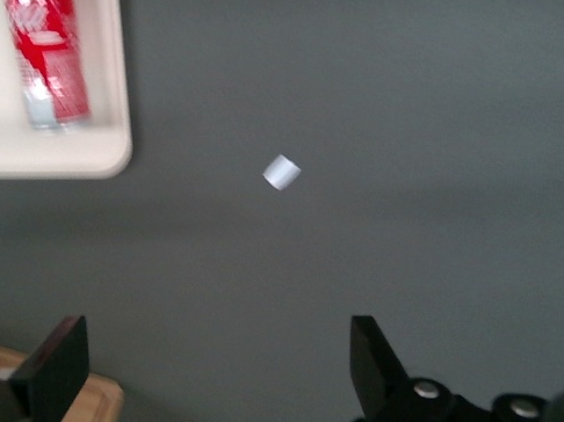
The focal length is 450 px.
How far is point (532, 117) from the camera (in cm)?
42.3
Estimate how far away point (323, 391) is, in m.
0.518
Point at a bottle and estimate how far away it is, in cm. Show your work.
Position in the image: (40, 2)
Endpoints: (8, 15), (72, 2)
Size in the image = sqrt((72 - 8)^2 + (15 - 2)^2) = 65 px
Physical size: about 4.9 cm
Depth = focal length * physical size / size in the image = 450 * 4.9 / 65 = 33.9 cm
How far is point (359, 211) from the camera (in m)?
0.450
